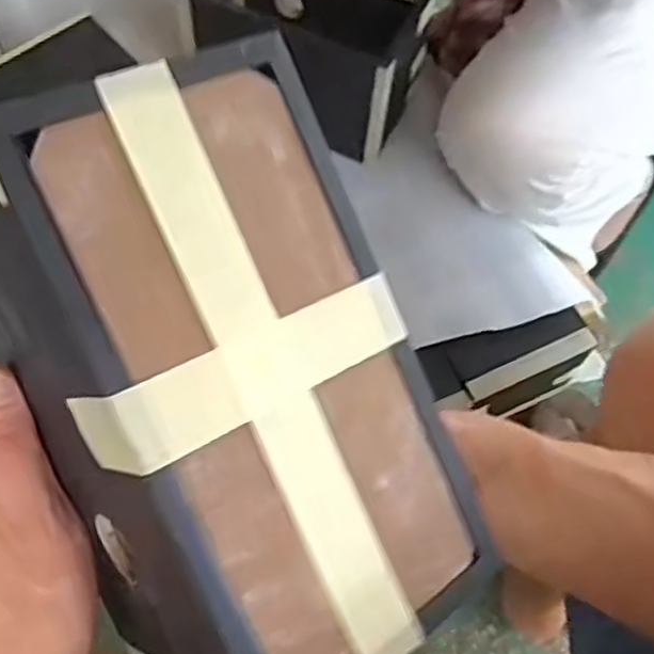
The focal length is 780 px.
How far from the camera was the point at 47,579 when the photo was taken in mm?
289

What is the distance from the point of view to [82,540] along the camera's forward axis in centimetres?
30.2

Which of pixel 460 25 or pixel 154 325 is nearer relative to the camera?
pixel 154 325

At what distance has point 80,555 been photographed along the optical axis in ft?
0.981

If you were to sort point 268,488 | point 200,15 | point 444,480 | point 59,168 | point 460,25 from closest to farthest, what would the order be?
point 59,168, point 268,488, point 444,480, point 200,15, point 460,25

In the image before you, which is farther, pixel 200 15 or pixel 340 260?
pixel 200 15

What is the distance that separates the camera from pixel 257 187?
25.7 centimetres

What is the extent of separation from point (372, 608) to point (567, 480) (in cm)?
12.5

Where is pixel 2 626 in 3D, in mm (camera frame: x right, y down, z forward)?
(-123, 113, 286)

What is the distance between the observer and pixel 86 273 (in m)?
0.222

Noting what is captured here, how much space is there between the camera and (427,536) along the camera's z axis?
0.280 meters

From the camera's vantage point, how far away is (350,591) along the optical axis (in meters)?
0.257

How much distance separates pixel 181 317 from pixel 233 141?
6.1 centimetres

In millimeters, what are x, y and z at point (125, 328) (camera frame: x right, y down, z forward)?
(-60, 0, 227)

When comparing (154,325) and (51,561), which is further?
(51,561)

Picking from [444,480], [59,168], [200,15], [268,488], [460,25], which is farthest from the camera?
[460,25]

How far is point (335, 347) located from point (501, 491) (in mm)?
131

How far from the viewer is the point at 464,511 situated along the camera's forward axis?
11.48 inches

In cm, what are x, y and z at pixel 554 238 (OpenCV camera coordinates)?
(27.3, -10.7, 95.7)

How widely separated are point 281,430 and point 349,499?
3.6 centimetres

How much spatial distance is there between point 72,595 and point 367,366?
0.476ft

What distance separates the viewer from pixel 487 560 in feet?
0.966

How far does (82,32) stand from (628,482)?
2.048ft
